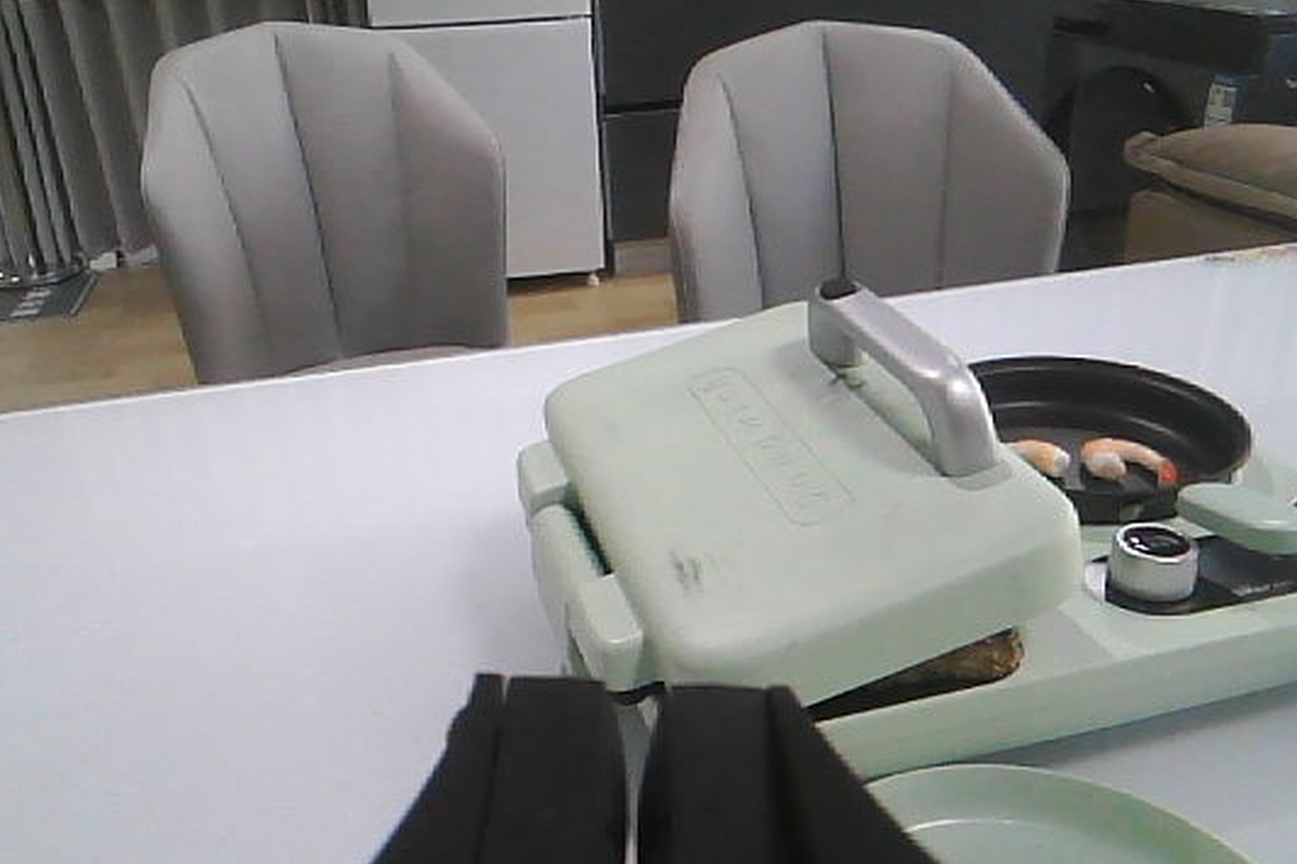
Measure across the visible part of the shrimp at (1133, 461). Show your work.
Actual size ≈ 4.4 cm
Endpoints: (1080, 456), (1172, 465)
Size in the image = √((1172 - 1080)² + (465 - 456)²) = 92 px
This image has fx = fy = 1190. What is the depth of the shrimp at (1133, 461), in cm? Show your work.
Distance = focal length × actual size / size in the image = 1190 × 4.4 / 92 = 56.9 cm
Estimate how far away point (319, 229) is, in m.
1.738
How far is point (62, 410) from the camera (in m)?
0.884
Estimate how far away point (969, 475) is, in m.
0.463
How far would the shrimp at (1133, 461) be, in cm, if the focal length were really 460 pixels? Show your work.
Distance = focal length × actual size / size in the image = 460 × 4.4 / 92 = 22.0 cm
